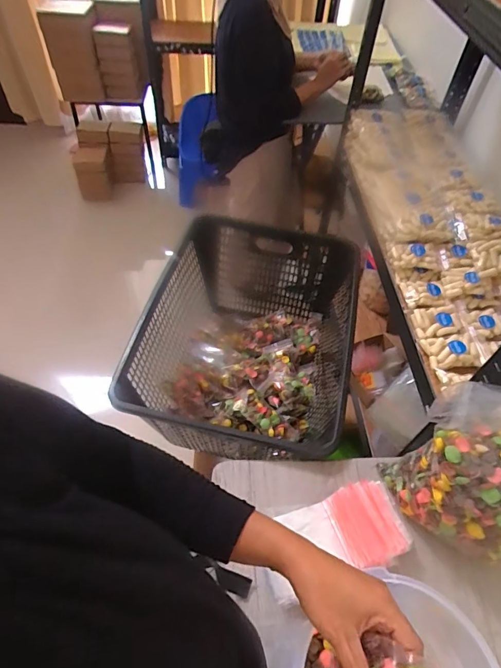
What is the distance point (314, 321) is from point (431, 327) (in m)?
0.430

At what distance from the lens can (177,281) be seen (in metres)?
1.032

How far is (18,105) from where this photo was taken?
1913mm

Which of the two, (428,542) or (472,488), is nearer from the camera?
(472,488)

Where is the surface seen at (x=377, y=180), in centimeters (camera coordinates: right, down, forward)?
(32.6, -39.1, 104.2)

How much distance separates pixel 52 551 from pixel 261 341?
897mm

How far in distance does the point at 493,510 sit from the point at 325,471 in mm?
258

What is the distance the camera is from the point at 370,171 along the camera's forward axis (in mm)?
1070

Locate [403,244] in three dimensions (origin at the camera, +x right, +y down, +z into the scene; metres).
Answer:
(0.314, -0.183, 0.836)

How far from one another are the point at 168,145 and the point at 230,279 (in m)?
1.563

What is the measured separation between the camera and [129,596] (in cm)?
22.1

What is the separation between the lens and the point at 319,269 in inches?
43.22

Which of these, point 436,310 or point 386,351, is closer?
point 436,310

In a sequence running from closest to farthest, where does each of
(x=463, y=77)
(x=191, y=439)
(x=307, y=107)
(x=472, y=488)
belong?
(x=472, y=488)
(x=191, y=439)
(x=463, y=77)
(x=307, y=107)

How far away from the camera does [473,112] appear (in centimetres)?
108.2

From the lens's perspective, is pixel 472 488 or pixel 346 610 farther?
pixel 472 488

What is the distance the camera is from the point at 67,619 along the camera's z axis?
19.8cm

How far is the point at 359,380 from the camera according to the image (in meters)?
1.069

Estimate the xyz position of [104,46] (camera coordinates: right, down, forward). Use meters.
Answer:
(-0.644, -1.267, 1.794)

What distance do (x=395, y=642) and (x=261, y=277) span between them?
3.029 feet

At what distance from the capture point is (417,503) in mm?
609

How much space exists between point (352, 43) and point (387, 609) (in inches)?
65.04

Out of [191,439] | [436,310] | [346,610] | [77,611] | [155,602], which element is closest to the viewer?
[77,611]
